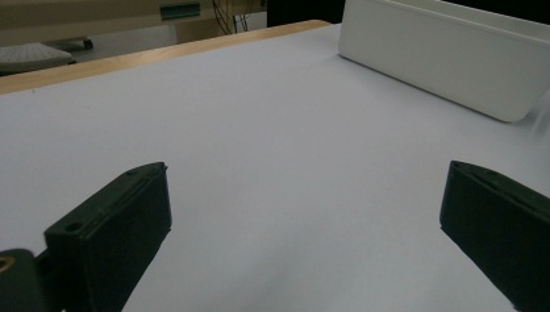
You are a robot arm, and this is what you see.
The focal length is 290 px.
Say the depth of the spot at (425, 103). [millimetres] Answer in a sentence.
The camera is separated from the spot at (425, 103) by 361 millimetres.
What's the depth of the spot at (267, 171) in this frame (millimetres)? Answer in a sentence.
Relative to the camera, the spot at (267, 171) sits at a depth of 237 millimetres.
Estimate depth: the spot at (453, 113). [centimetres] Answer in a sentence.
Looking through the camera, the spot at (453, 113) is about 34.5 centimetres away.
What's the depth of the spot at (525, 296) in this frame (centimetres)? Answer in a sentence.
In this image, the depth of the spot at (525, 296) is roughly 6.6 centimetres.
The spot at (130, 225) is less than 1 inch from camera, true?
no
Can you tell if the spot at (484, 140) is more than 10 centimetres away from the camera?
yes
